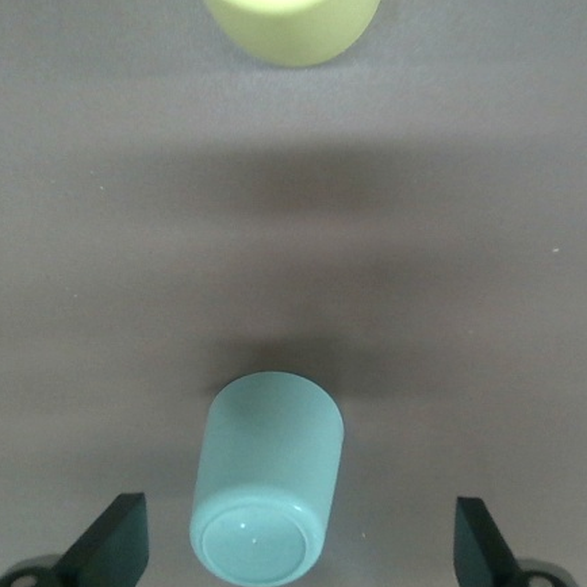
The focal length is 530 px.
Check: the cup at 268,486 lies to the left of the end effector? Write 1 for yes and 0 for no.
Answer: 1
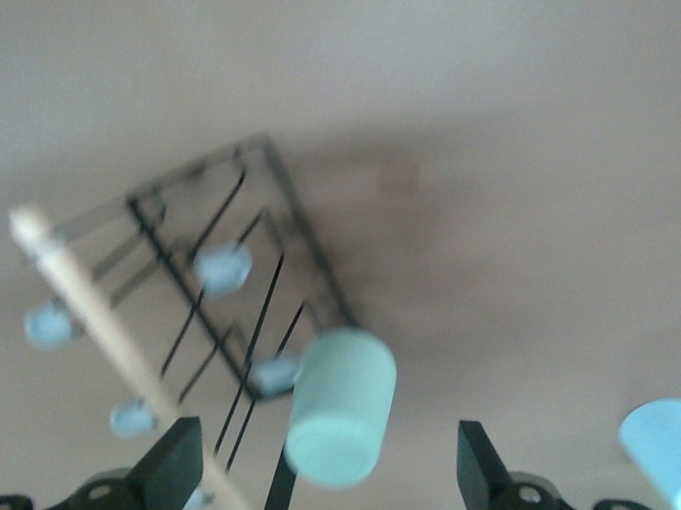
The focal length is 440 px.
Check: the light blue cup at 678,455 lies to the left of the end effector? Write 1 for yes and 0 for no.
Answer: 0
